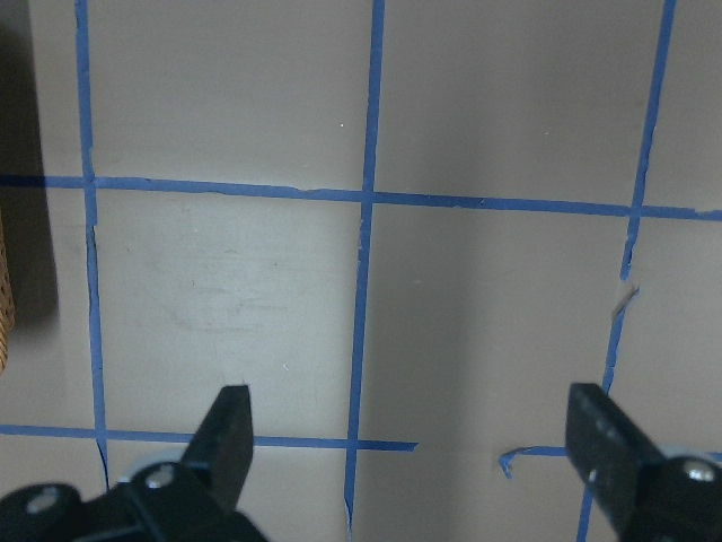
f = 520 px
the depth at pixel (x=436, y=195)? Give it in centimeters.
46.2 cm.
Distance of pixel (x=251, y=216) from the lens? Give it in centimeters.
46.0 cm.
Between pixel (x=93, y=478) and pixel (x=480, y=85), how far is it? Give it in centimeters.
50.4 cm.
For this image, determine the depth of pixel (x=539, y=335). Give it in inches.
19.0 in.
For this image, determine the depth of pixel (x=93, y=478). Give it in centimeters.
49.0 cm.
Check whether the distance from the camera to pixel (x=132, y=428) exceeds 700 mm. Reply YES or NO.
NO.
